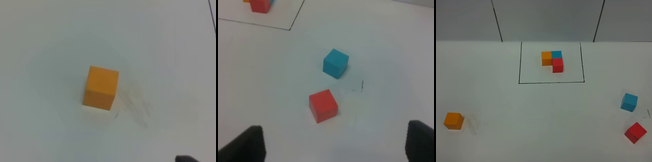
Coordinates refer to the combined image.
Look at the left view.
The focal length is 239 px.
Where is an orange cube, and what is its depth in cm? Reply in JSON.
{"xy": [101, 87], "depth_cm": 27.2}
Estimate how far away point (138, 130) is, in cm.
29.0
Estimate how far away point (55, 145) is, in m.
0.274
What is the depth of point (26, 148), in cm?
27.0
